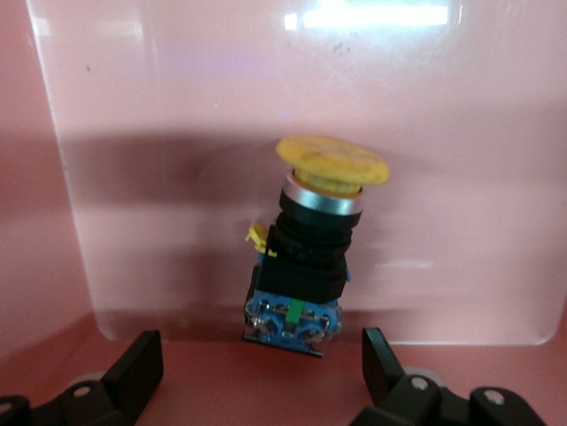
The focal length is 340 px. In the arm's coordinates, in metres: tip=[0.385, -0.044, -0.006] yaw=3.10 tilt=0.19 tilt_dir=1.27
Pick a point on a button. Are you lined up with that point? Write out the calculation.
Button: pixel (306, 253)
Spot straight below the gripper: (262, 339)
Error right in the image ≈ 0.021 m
Error up in the image ≈ 0.057 m
Image right, in the arm's axes = (cos(yaw), sin(yaw)) = (cos(3.10), sin(3.10)) = (-0.999, 0.042)
Image up, in the arm's axes = (-sin(yaw), cos(yaw)) = (-0.042, -0.999)
Move = error right * image right + error up * image up = 0.021 * (-0.999, 0.042) + 0.057 * (-0.042, -0.999) = (-0.023, -0.056) m
New position = tip + move = (0.385, -0.044) + (-0.023, -0.056) = (0.362, -0.100) m
Length of the move = sqrt((-0.023)^2 + (-0.056)^2) = 0.061 m
Lined up (within 0.02 m)? 0.061 >= 0.02, so no
